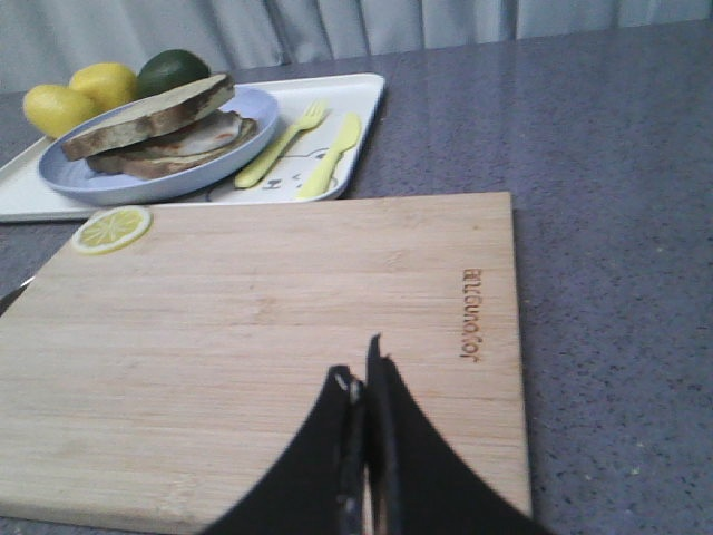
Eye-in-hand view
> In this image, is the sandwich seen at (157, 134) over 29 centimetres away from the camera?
Yes
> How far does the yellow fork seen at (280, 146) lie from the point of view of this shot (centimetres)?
Somewhere near 51.7 centimetres.
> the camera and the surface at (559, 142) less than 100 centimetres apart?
Yes
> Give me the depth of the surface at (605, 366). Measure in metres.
Estimated at 0.272 metres.
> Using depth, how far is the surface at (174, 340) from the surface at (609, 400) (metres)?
I get 0.228 metres.
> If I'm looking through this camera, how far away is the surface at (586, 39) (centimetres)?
Close to 63.9 centimetres.
